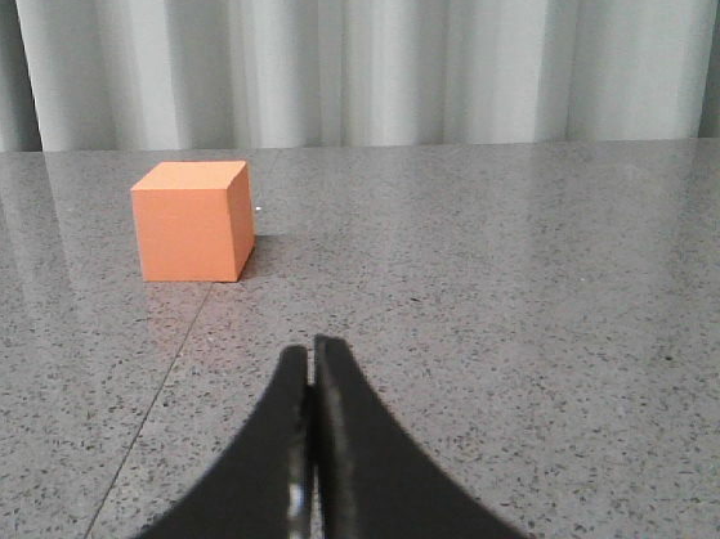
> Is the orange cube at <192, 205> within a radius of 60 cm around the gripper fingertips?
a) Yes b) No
a) Yes
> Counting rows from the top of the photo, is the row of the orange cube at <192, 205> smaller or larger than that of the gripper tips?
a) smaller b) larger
a) smaller
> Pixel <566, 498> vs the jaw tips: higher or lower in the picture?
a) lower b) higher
a) lower
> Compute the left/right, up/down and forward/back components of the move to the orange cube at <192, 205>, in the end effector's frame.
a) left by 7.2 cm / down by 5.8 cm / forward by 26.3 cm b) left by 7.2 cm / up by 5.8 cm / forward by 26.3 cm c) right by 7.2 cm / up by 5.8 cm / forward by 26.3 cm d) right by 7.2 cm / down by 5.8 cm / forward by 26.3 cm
a) left by 7.2 cm / down by 5.8 cm / forward by 26.3 cm
